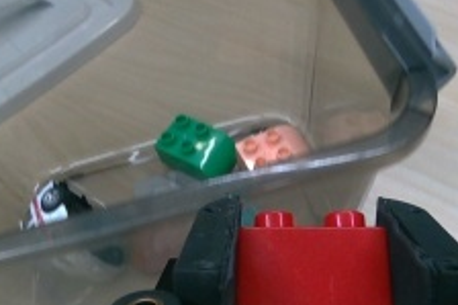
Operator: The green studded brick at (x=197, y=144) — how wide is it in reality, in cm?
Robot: 3.6 cm
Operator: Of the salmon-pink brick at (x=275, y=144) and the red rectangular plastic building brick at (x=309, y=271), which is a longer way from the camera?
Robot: the salmon-pink brick
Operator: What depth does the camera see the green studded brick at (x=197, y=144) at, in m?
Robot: 0.296 m
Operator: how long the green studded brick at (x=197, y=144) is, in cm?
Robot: 5.3 cm
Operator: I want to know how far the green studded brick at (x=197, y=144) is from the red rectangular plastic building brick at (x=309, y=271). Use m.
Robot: 0.217 m
